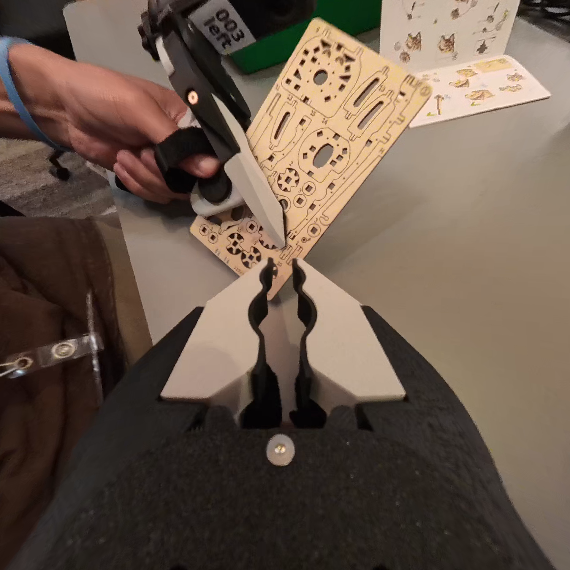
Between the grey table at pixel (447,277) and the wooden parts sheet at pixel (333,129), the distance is 14.1 centimeters.
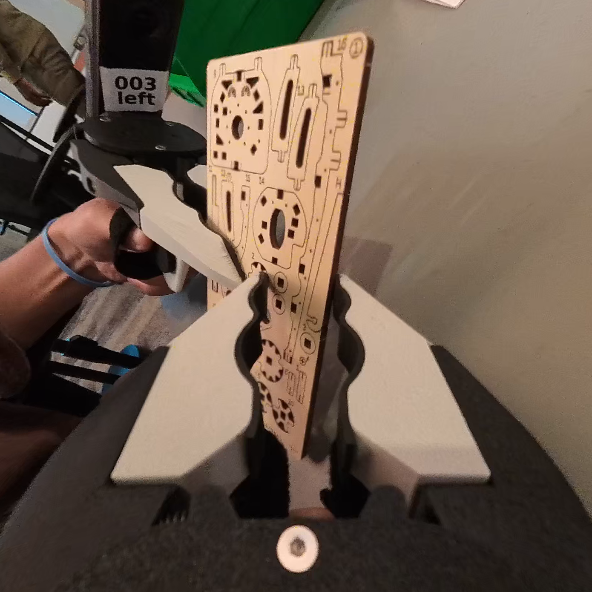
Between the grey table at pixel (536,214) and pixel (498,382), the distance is 7.2 centimeters.
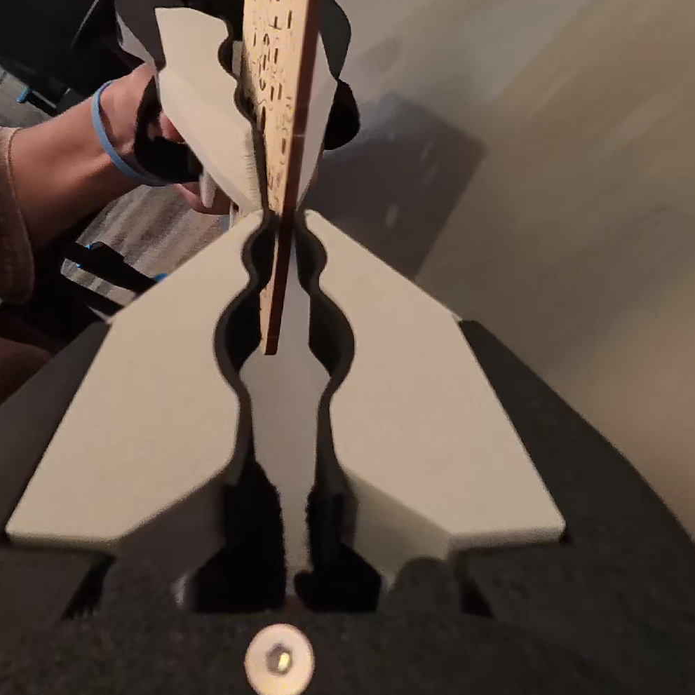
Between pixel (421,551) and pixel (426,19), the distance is 29.3 centimeters.
